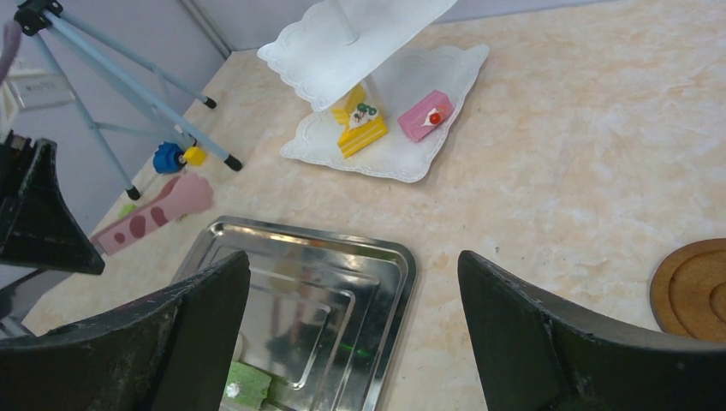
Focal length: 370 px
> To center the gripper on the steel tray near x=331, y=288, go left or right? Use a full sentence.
Relative to the gripper, the steel tray near x=331, y=288 is on the left.
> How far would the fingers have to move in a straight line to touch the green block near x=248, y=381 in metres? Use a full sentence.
The distance separating the green block near x=248, y=381 from the fingertips is 0.28 meters.
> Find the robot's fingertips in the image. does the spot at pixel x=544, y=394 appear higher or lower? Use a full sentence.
In the image, the spot at pixel x=544, y=394 appears lower than the robot's fingertips.
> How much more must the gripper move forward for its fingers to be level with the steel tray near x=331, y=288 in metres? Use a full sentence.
The approach depth from the fingertips to the steel tray near x=331, y=288 is about 0.12 meters.
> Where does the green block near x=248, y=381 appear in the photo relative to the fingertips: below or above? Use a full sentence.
In the photo, the green block near x=248, y=381 is below the fingertips.
